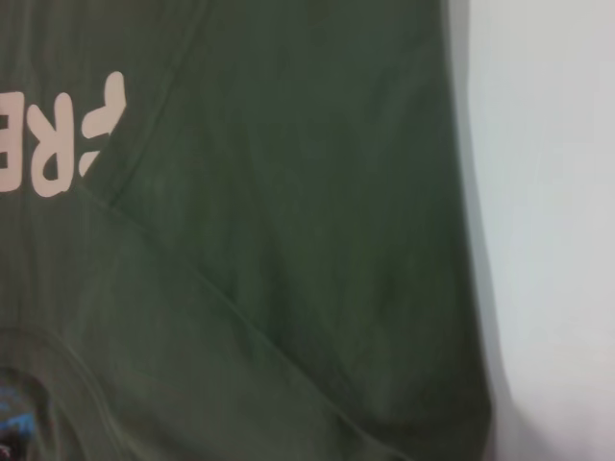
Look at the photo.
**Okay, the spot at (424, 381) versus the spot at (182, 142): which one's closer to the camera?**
the spot at (424, 381)

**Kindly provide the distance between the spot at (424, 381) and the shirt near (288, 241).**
0.074 metres

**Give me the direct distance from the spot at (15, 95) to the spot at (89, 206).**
0.083 metres

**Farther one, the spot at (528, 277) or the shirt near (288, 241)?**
the shirt near (288, 241)

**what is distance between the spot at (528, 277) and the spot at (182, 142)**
0.155 metres

